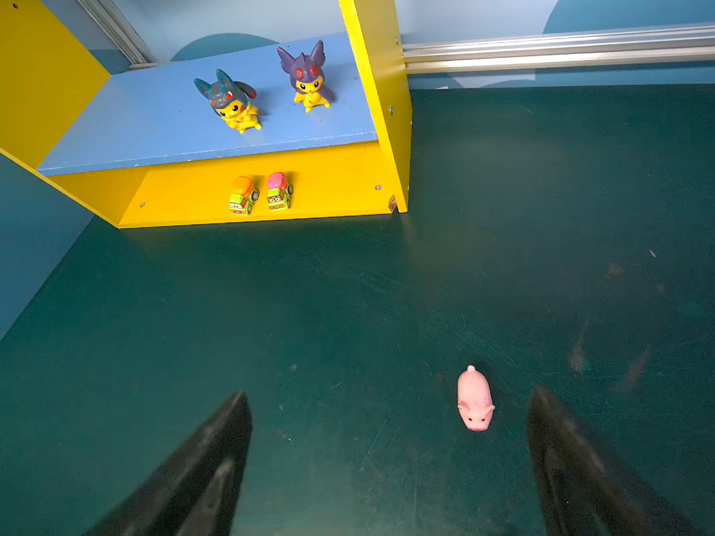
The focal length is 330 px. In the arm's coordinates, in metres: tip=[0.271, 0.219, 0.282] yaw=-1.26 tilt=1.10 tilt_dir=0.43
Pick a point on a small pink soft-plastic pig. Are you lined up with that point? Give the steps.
Small pink soft-plastic pig: at (476, 408)
Where the gripper would land if it went straight down: (444, 458)
Error right in the image ~ 0.036 m
Error up in the image ~ 0.036 m
Image right, in the arm's axes = (cos(yaw), sin(yaw)) = (cos(-1.26), sin(-1.26)) = (0.306, -0.952)
Image up, in the arm's axes = (-sin(yaw), cos(yaw)) = (0.952, 0.306)
Move = error right * image right + error up * image up = 0.036 * (0.306, -0.952) + 0.036 * (0.952, 0.306) = (0.045, -0.023) m
Goal = tip + move = (0.271, 0.219) + (0.045, -0.023) = (0.316, 0.196) m
Length of the move = sqrt(0.045**2 + (-0.023)**2) = 0.051 m
Lined up (within 0.02 m)? 0.051 >= 0.02, so no
